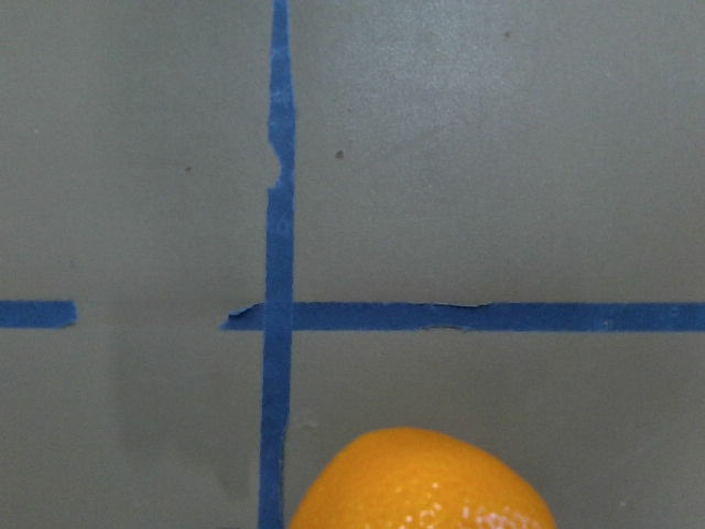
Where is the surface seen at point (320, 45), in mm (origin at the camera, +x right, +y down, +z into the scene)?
(-12, -79, 185)

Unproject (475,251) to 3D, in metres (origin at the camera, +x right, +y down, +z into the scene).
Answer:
(0.042, -0.004, 0.177)

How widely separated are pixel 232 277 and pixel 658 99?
162 mm

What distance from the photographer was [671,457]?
0.555 feet

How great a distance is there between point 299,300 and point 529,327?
8.0cm

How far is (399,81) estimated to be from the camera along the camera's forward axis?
183 mm

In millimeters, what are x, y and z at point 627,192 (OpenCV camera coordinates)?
(95, -24, 177)

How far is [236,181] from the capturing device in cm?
18.2

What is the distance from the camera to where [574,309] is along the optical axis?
0.174 metres

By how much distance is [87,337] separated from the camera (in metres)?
0.180

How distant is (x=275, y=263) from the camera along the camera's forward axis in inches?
7.05

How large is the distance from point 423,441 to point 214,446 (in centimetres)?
7.7

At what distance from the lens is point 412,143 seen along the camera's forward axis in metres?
0.181

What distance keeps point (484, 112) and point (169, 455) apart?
0.162 meters

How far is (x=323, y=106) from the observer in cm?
18.3

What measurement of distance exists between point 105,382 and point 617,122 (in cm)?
20.1

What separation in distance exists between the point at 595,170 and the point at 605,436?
91 mm

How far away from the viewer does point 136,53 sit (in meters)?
0.187
